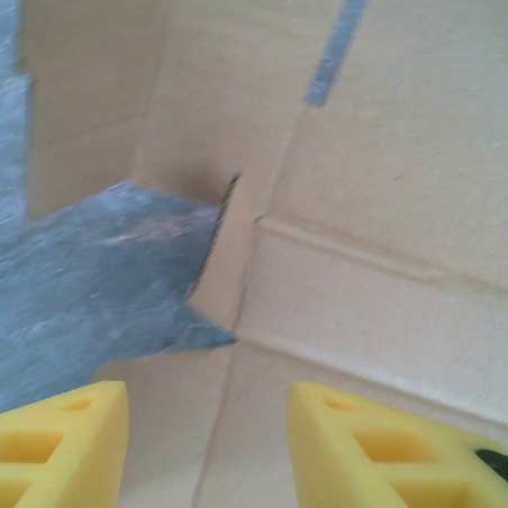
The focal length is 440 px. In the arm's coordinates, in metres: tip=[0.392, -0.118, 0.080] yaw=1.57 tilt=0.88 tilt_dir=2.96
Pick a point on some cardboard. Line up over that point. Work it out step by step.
Cardboard: at (382, 257)
Where the gripper would land: (169, 414)
Offset right in the picture ≈ 0.083 m
Offset up in the picture ≈ 0.058 m
Picture right, in the arm's axes = (cos(yaw), sin(yaw)) = (cos(1.57), sin(1.57)) = (0.001, 1.000)
Picture up, in the arm's axes = (-sin(yaw), cos(yaw)) = (-1.000, 0.001)
Move = offset right × picture right + offset up × picture up = 0.083 × (0.001, 1.000) + 0.058 × (-1.000, 0.001) = (-0.058, 0.083) m
Goal = tip + move = (0.392, -0.118) + (-0.058, 0.083) = (0.334, -0.035) m
Length of the move = √((-0.058)² + 0.083²) = 0.101 m
Lined up before the move (within 0.02 m)? 0.101 ≥ 0.02, so no
